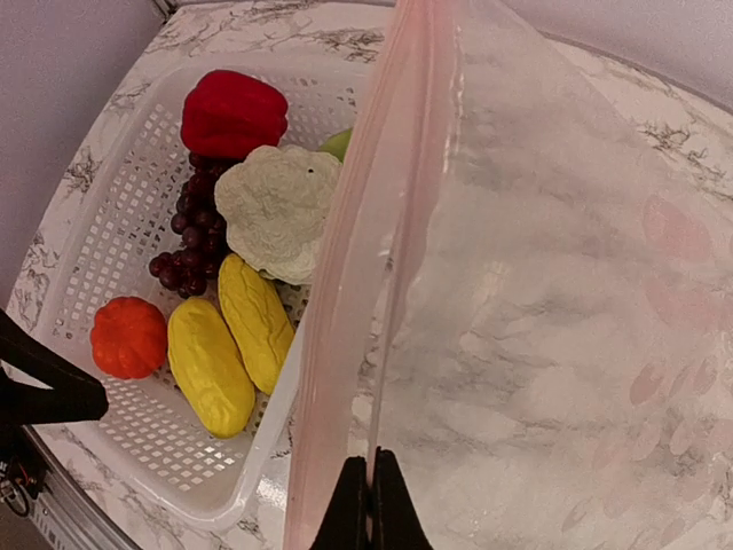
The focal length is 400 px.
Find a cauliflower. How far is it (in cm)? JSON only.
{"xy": [273, 197], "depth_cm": 27.5}
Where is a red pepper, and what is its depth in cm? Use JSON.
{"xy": [235, 111], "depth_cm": 29.5}
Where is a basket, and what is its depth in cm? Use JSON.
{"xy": [151, 438], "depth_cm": 27.0}
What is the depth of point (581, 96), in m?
0.33
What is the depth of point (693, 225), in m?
0.27
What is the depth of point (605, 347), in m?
0.27
